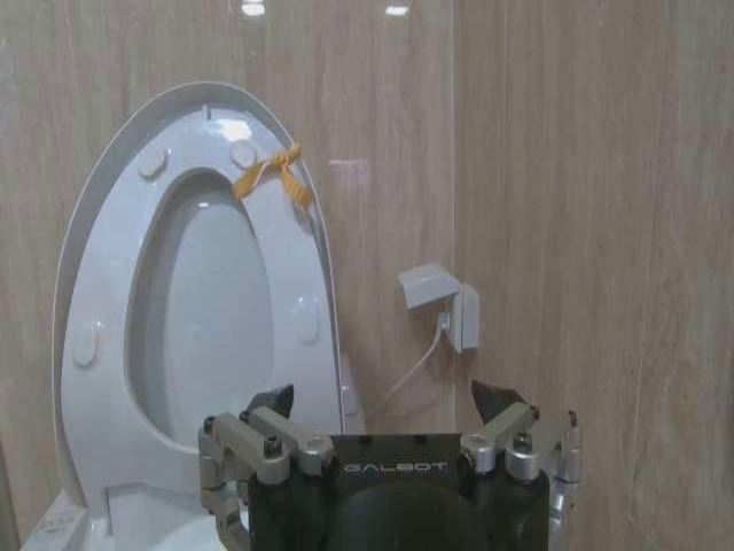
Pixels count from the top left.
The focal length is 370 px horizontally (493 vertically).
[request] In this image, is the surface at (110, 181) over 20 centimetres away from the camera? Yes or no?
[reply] yes
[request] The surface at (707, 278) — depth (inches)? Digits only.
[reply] 11.1
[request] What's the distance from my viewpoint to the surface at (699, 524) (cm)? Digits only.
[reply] 29.3
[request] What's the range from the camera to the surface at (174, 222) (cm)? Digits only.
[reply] 55.4
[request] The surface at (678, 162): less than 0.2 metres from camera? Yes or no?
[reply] no
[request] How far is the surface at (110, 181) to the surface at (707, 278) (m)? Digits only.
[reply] 0.708
